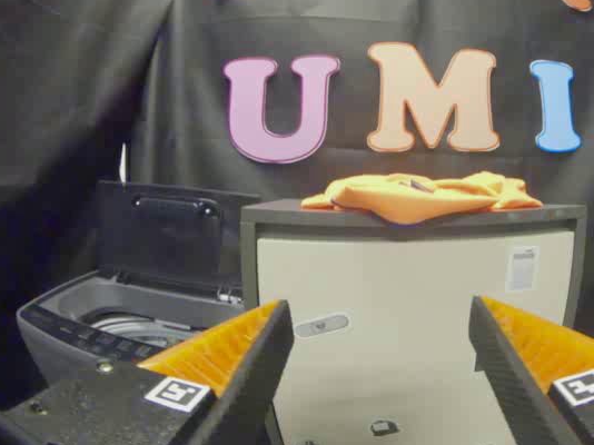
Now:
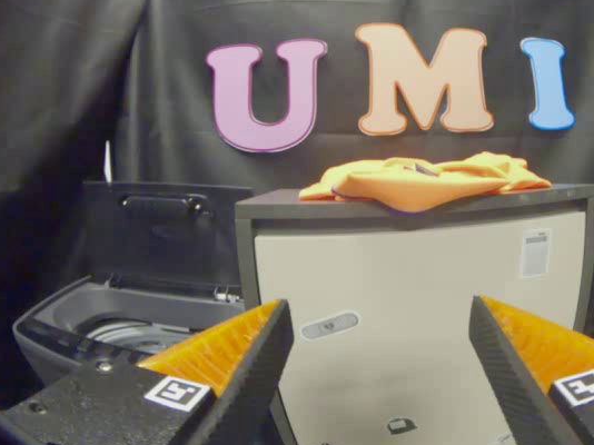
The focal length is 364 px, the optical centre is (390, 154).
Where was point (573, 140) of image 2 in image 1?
[578, 163]
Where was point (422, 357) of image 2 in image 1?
[408, 362]
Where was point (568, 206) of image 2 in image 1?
[558, 225]
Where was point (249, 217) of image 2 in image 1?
[253, 221]
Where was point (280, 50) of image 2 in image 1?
[295, 65]
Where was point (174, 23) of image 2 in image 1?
[193, 33]
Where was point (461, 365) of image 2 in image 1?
[445, 371]
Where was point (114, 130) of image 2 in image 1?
[131, 133]
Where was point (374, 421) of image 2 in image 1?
[358, 421]
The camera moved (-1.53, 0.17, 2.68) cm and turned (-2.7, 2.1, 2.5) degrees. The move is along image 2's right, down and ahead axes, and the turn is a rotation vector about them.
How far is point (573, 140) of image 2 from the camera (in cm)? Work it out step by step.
Match in image 1: (578, 163)
Lens distortion: too large to triangulate
Depth by eye ≈ 94.9 cm
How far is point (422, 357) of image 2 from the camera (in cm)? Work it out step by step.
Match in image 1: (408, 362)
Lens distortion: too large to triangulate
Depth by eye ≈ 33.5 cm
